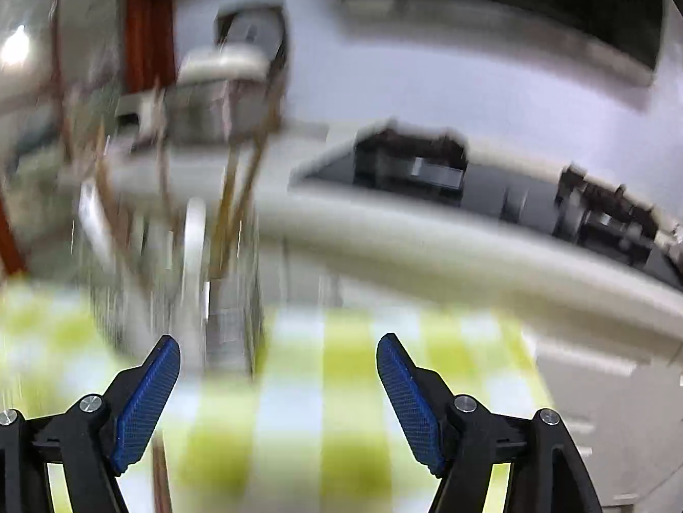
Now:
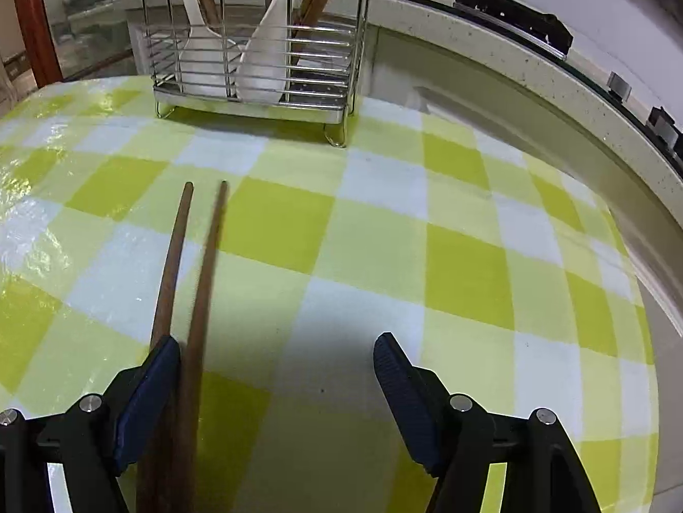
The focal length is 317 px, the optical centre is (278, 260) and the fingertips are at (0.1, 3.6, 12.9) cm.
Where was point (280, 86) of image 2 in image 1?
[200, 349]
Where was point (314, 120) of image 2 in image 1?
[229, 369]
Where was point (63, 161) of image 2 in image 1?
[40, 388]
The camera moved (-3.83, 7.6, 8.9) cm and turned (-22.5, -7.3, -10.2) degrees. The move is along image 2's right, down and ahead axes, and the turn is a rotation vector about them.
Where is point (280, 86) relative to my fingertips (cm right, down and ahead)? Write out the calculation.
Match in image 1: (200, 349)
Lens distortion: too large to triangulate
Depth ≈ 18.2 cm
Right of the camera ≈ 0.1 cm
Down from the camera ≈ -11.2 cm
From the fingertips = (right, down, depth) - fingertips = (0.1, -11.2, 18.2) - (0.1, 3.6, 12.9) = (0.0, -14.8, 5.3) cm
Between the fingers? no
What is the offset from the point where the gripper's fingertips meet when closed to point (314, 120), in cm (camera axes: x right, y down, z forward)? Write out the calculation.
Match in image 1: (229, 369)
Lens distortion: too large to triangulate
Depth ≈ 19.1 cm
Right of the camera ≈ 2.3 cm
Down from the camera ≈ -9.1 cm
From the fingertips = (right, down, depth) - fingertips = (2.3, -9.1, 19.1) - (0.1, 3.6, 12.9) = (2.2, -12.7, 6.2) cm
Between the fingers? no
